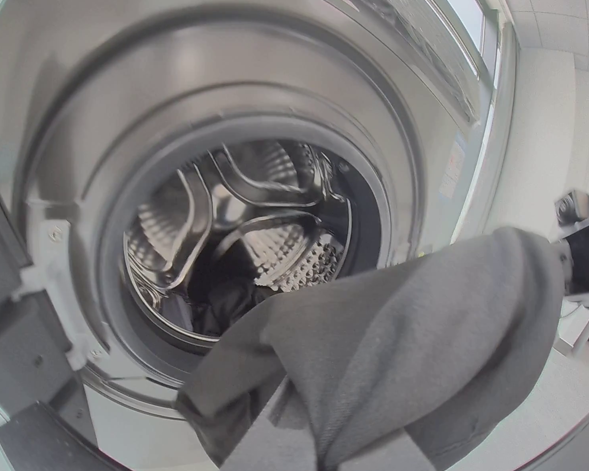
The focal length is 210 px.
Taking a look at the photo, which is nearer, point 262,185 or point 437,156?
point 437,156

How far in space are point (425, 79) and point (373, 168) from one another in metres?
0.13

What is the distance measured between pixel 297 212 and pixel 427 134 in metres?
0.37

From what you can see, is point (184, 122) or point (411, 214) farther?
point (411, 214)

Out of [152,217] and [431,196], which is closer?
[431,196]

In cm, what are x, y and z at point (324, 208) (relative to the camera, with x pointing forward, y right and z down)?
(53.5, 7.8, -7.1)

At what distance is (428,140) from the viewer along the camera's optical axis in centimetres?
21.2

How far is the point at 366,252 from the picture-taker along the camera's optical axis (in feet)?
0.94

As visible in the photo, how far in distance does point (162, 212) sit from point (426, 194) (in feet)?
1.53

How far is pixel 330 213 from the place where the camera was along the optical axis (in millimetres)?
506

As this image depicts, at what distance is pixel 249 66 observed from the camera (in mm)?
118

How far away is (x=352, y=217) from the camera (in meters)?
0.32

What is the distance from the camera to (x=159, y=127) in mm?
110

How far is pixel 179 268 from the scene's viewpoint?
0.44 metres

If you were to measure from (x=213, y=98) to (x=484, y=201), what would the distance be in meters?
2.42

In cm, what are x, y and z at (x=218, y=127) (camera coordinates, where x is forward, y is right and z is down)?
(12.3, -5.1, -6.9)

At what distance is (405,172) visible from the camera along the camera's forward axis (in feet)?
0.73

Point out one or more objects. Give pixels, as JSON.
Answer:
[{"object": "cloth", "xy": [418, 332]}]
